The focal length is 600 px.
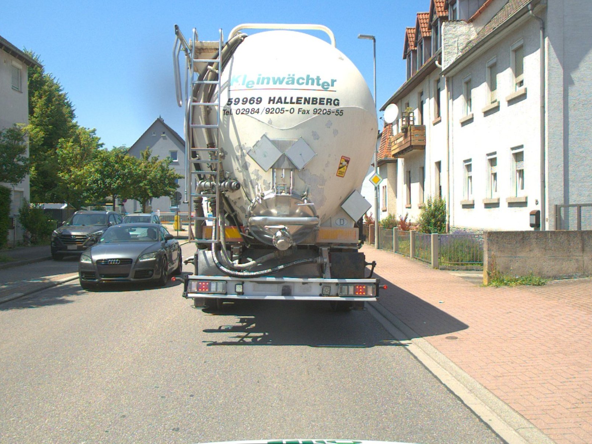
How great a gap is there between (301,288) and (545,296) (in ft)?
16.8

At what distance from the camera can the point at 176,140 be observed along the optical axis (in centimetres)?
7406

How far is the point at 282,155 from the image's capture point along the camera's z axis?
697cm

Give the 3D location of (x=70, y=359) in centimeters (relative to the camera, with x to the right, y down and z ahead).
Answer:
(-239, 139, 628)

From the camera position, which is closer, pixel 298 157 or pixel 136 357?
pixel 136 357

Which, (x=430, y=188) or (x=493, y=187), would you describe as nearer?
(x=493, y=187)

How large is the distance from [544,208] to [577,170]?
1.25 m

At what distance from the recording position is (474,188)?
71.3 feet

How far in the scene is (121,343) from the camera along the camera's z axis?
711 centimetres

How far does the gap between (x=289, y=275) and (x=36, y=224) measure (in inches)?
900

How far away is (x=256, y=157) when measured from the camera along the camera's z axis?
695 cm

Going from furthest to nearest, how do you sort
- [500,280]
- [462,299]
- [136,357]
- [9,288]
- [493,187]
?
[493,187]
[9,288]
[500,280]
[462,299]
[136,357]

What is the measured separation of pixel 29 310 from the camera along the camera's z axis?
10121mm

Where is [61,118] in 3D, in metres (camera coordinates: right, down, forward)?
(-18.91, -7.93, 47.66)

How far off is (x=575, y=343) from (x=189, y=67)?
5.40m

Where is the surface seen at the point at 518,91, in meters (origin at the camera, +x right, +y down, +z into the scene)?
(6.54, -3.66, 17.66)

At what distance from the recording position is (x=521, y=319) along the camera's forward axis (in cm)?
839

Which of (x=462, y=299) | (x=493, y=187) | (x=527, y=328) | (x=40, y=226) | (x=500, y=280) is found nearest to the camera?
(x=527, y=328)

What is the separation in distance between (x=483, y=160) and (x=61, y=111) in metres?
41.9

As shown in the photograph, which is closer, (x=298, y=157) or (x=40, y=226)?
(x=298, y=157)

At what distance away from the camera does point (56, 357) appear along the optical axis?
6.41m

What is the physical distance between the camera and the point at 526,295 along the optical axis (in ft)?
33.8

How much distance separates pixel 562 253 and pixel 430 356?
670 centimetres
